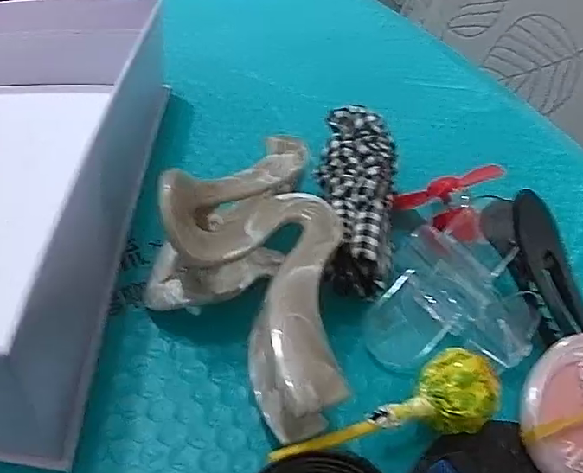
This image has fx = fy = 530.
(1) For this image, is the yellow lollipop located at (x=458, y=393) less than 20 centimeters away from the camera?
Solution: Yes.
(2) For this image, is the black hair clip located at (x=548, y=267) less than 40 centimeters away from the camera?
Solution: Yes.
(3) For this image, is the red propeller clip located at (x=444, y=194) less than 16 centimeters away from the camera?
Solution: No.
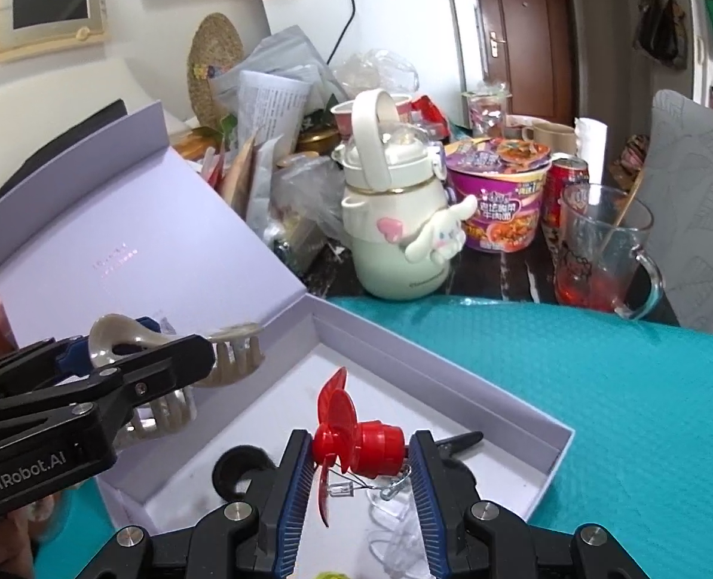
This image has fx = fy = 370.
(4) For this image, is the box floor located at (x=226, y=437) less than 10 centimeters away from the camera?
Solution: No.
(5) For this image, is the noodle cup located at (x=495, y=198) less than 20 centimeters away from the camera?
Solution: No.
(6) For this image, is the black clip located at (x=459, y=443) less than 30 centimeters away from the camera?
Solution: Yes.
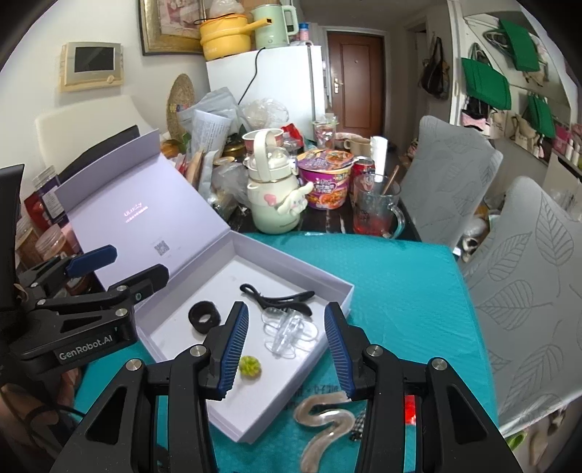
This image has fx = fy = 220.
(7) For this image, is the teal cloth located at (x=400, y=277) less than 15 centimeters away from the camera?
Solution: No.
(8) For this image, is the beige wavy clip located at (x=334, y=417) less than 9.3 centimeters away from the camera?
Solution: No.
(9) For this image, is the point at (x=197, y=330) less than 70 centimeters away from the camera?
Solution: Yes.
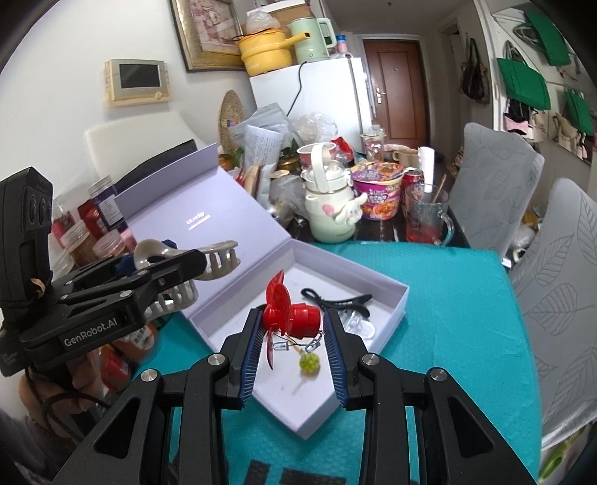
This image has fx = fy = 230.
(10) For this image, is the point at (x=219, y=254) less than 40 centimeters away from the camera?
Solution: Yes.
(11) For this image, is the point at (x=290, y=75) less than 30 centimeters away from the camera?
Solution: No.
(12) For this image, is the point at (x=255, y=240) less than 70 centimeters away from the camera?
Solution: Yes.
